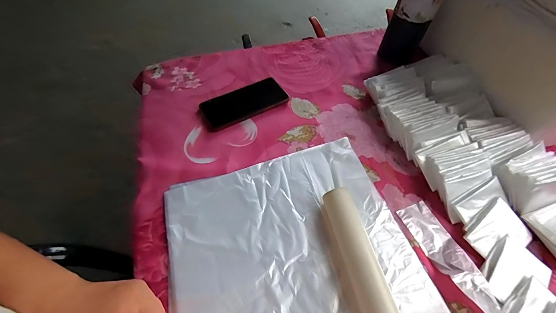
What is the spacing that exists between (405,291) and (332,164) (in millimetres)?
196

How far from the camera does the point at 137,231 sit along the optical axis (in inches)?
14.26

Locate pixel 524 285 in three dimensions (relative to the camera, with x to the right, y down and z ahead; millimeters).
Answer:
(308, 161, 316)

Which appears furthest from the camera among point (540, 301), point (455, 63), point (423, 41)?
point (423, 41)

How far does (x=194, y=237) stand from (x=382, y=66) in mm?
521

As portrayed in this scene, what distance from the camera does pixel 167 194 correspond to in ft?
1.255

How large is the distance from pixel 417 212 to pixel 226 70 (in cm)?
45.2

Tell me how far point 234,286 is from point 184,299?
2.36 inches

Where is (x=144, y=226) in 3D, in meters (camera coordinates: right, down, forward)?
(-0.194, 0.101, 0.366)

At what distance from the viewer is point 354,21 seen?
1775mm

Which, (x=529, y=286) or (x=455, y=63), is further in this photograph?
(x=455, y=63)

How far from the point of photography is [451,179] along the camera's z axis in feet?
1.213

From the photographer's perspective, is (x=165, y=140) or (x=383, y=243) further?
(x=165, y=140)

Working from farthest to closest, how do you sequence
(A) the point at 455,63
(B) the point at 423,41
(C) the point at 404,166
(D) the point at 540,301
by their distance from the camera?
1. (B) the point at 423,41
2. (A) the point at 455,63
3. (C) the point at 404,166
4. (D) the point at 540,301

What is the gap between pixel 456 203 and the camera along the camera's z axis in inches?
14.23

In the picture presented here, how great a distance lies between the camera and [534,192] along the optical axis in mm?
353

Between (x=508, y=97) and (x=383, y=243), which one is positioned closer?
(x=383, y=243)

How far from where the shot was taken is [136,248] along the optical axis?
0.349 metres

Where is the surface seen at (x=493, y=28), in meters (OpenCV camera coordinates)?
(0.377, -0.224, 0.442)

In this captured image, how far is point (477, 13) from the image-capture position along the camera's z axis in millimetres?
453

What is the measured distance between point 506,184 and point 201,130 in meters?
0.492

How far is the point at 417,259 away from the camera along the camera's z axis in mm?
335

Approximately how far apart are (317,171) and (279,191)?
0.071 m
